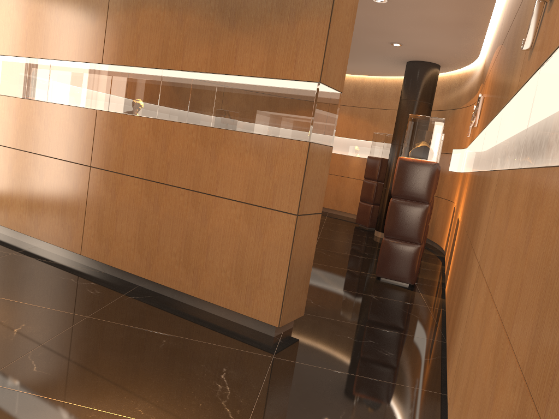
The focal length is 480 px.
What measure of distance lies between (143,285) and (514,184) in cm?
319

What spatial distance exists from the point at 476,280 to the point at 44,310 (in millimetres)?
2831

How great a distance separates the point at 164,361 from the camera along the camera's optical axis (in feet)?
9.58

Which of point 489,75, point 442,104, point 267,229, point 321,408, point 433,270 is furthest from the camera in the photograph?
point 442,104

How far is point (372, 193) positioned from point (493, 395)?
8635mm

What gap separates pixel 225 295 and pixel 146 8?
244 centimetres

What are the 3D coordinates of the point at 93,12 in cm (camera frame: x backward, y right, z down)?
(-431, -166, -175)

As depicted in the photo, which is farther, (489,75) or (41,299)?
(489,75)

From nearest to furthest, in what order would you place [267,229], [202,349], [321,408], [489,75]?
[321,408]
[202,349]
[267,229]
[489,75]

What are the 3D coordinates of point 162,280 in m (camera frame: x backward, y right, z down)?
(-4.02, -0.97, 0.59)

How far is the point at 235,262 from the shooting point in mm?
3653

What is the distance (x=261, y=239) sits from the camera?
3.53m

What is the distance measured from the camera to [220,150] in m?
3.69

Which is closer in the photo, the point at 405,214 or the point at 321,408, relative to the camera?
the point at 321,408

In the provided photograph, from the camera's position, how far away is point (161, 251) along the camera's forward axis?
13.2 feet

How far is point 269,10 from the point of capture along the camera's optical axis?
3.44 metres

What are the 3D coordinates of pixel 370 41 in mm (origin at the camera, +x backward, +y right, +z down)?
(-7929, 1489, -2749)

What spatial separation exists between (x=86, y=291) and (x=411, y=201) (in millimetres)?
3649

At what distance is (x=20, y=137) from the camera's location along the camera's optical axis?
4.88 m

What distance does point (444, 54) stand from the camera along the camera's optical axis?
313 inches

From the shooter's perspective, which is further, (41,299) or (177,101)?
(177,101)

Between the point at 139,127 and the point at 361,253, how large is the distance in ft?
14.1

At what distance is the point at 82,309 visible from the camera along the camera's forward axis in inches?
138
